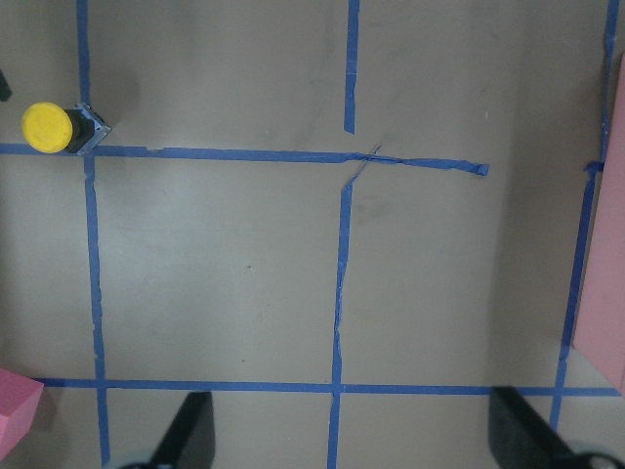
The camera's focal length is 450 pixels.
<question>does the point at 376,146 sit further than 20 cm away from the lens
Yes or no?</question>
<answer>Yes.</answer>
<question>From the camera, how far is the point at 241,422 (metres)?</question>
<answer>Depth: 0.485 m.</answer>
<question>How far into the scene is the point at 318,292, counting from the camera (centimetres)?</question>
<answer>It's about 45.9 cm away.</answer>
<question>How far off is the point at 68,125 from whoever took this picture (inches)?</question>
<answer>Roughly 13.7 in from the viewpoint.</answer>
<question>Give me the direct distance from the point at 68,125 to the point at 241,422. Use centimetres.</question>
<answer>I'd say 33.5 cm.</answer>
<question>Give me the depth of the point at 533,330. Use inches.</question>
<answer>18.7 in, roughly.</answer>
